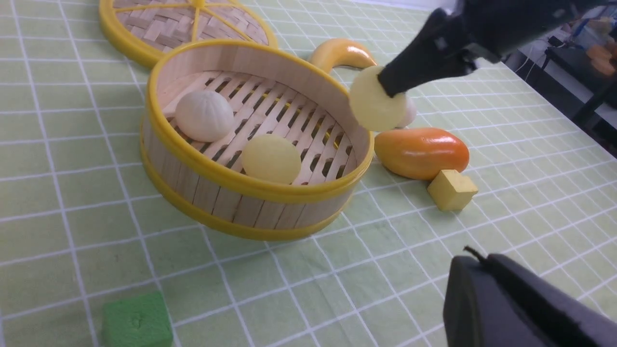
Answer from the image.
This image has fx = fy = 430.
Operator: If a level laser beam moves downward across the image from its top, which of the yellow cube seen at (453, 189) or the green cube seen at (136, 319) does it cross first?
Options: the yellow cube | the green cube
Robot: the yellow cube
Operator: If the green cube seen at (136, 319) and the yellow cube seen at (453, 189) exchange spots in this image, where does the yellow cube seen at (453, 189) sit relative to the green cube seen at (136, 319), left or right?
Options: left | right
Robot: left
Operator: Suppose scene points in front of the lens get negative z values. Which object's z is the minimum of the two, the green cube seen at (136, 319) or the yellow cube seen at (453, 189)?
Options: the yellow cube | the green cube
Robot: the yellow cube
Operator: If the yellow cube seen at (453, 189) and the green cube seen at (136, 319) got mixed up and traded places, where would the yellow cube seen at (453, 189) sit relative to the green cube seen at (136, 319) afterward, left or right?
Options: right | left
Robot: left
